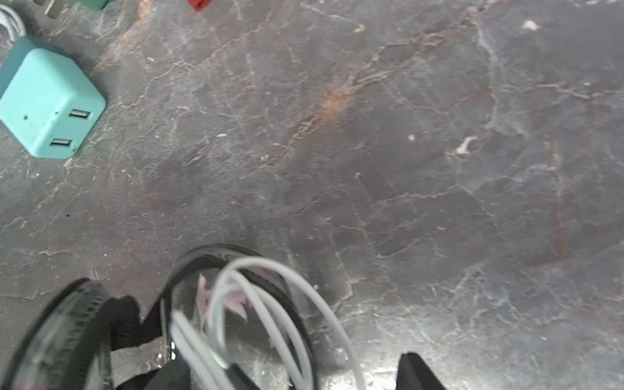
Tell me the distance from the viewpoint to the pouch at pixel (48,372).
Approximately 93 mm.
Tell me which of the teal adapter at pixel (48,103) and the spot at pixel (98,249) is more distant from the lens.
The spot at pixel (98,249).
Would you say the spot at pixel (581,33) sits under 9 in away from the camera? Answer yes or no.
Yes.
